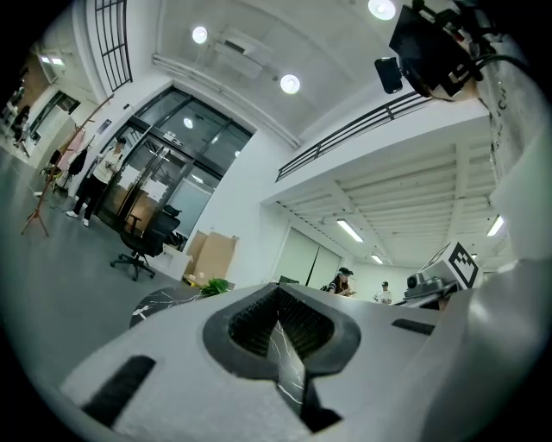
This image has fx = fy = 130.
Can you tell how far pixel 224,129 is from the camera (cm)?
Roughly 342.0cm from the viewpoint.
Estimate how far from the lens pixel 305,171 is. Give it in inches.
About 89.5in.
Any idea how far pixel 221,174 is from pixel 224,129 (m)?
Roughly 1.590m.
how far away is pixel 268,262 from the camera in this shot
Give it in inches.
139.0in, roughly.
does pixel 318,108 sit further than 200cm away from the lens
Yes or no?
yes
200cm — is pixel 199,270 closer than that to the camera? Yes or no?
no
